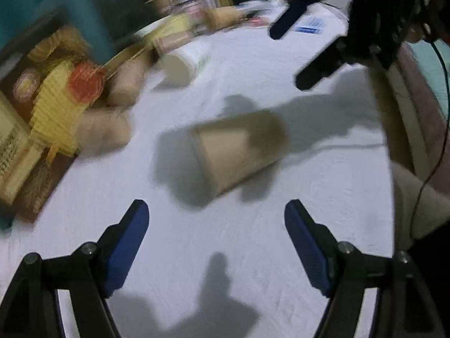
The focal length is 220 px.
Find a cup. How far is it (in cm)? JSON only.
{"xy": [236, 151], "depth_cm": 19.5}
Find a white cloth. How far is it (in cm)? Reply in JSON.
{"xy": [218, 258], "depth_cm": 17.9}
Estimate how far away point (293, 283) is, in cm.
14.5
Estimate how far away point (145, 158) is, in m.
0.30
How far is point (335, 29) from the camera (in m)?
0.40
